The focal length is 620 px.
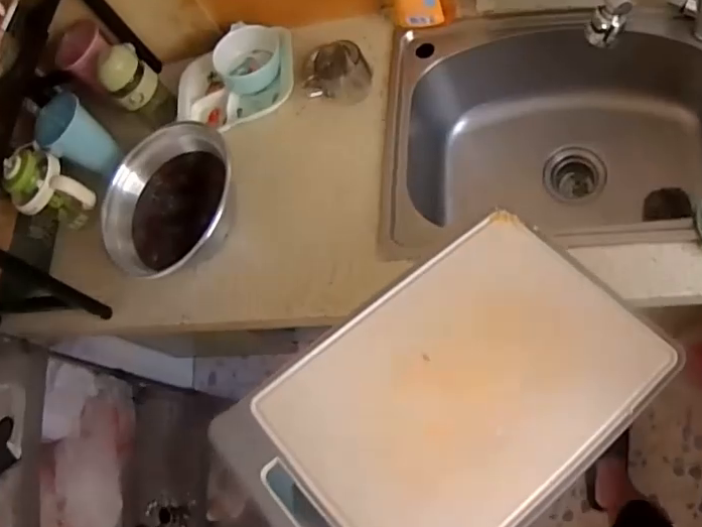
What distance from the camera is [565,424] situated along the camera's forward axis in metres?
0.556

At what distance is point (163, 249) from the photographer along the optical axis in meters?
0.982

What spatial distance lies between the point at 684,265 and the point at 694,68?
385 millimetres

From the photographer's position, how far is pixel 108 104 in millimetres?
1138

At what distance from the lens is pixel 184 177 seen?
1033 mm

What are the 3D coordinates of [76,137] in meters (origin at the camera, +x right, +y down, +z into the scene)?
(-0.485, -0.210, 0.987)

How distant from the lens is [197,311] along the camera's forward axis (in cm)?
98.7

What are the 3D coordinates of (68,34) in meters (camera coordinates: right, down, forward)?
(-0.541, -0.402, 1.001)

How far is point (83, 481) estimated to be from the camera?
1048 mm

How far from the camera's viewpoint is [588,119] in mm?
1010

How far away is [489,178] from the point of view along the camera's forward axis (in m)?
1.089

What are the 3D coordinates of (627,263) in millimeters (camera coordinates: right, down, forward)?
(353, -1, 742)

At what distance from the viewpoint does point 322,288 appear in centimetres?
89.9
